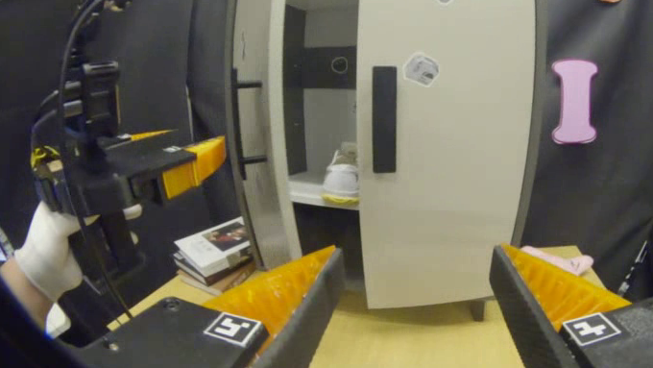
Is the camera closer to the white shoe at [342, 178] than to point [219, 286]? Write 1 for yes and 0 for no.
1
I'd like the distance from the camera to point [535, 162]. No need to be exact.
~39 cm.
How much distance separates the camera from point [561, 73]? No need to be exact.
~71 cm.
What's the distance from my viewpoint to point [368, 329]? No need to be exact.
~61 cm.
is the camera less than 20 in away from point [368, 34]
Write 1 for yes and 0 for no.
1
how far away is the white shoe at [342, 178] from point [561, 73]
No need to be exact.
~83 cm.
